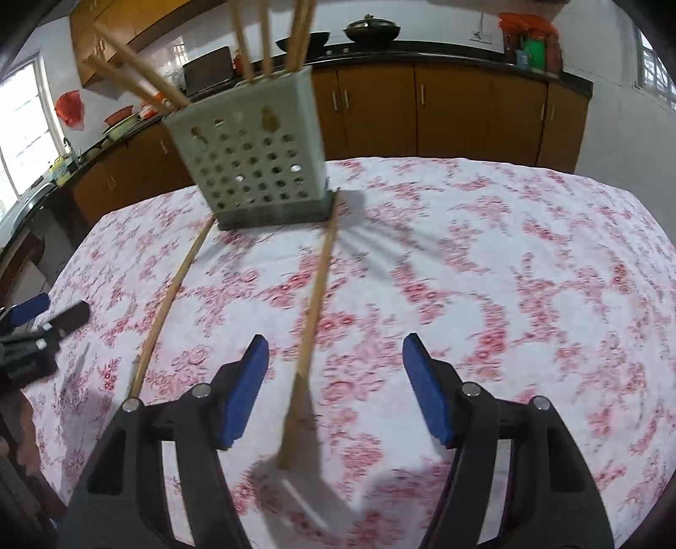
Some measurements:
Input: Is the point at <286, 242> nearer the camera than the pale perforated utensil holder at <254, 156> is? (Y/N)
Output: N.
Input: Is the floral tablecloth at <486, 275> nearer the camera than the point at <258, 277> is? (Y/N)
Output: Y.
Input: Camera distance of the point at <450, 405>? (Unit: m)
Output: Approx. 0.071 m.
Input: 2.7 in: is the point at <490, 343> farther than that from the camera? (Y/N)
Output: Y.
